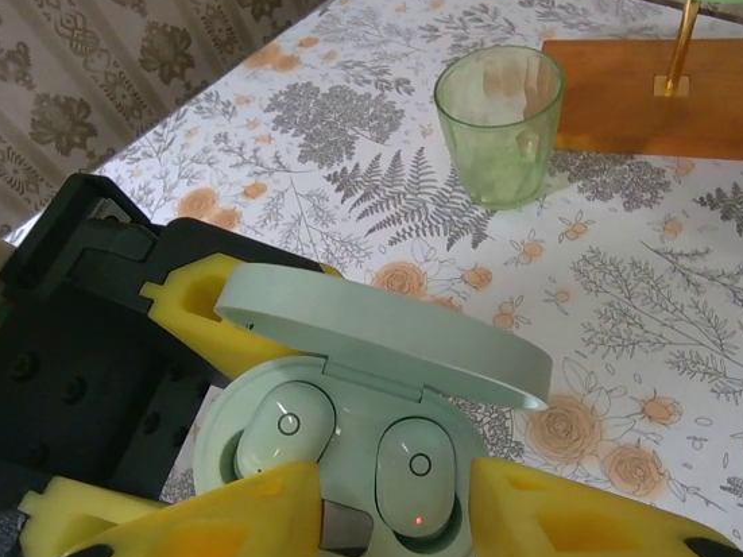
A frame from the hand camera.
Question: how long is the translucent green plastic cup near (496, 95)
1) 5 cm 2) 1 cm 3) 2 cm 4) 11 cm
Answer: 4)

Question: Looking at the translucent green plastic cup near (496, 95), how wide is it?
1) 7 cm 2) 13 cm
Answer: 1)

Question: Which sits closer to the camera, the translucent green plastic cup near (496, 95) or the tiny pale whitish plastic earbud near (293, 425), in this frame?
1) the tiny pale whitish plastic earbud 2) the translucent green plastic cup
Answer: 1)

